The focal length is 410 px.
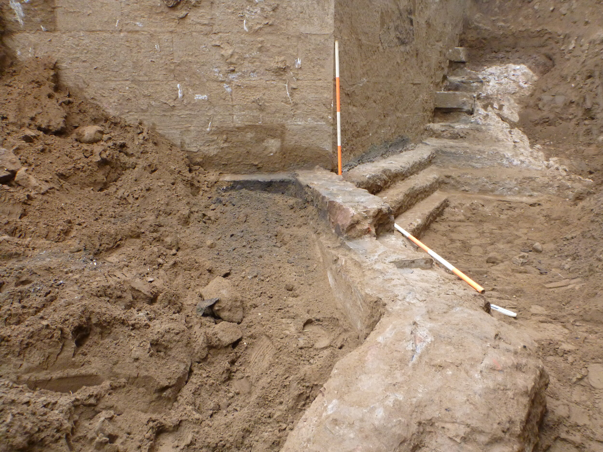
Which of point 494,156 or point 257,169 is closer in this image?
point 257,169

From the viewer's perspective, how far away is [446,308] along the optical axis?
1.73 metres

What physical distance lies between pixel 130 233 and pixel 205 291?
625 mm

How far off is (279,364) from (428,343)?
2.17 feet

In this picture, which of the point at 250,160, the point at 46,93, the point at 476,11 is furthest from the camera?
the point at 476,11

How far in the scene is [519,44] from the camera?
5785 millimetres

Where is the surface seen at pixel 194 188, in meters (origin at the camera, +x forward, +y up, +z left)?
(3.09, 0.28, 0.81)

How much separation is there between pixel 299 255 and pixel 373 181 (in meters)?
1.37

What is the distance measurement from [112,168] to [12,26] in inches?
46.0

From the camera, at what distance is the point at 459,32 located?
607cm

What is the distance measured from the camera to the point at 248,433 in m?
1.51

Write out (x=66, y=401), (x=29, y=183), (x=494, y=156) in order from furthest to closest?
(x=494, y=156)
(x=29, y=183)
(x=66, y=401)

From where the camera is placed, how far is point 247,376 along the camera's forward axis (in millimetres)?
1770

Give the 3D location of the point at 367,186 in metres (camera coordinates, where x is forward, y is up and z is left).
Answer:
(3.59, 0.34, -0.58)

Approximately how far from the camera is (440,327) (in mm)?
1580

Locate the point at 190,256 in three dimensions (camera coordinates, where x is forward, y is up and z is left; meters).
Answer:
(2.40, -0.18, 0.65)

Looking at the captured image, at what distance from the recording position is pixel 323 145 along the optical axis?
3441 mm

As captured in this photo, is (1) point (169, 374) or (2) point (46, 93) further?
(2) point (46, 93)

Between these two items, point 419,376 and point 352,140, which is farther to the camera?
point 352,140

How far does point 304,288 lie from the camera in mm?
2371

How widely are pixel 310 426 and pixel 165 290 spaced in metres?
1.00

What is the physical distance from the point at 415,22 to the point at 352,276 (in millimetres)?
3911

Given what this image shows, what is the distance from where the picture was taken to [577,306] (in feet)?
8.88
